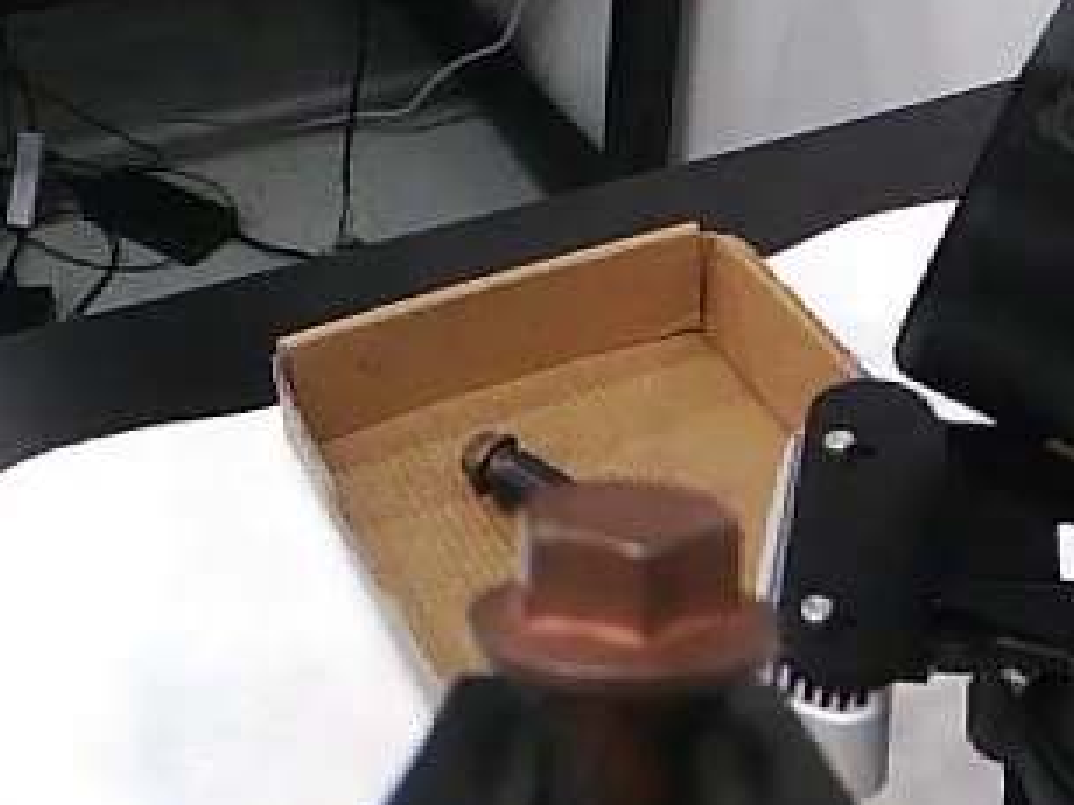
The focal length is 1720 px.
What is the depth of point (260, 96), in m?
1.99
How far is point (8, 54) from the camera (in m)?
2.04
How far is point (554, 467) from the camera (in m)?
0.54
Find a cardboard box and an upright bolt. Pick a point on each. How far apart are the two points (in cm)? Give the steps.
Cardboard box: pixel (379, 365), depth ≈ 54.9 cm
Upright bolt: pixel (613, 593), depth ≈ 10.3 cm
Difference across the image ≈ 6.6 cm
Depth difference = 54.9 - 10.3 = 44.6 cm
Straight-line distance = √(difference across the image² + depth difference²) = √(6.6² + 44.6²) = 45.1 cm
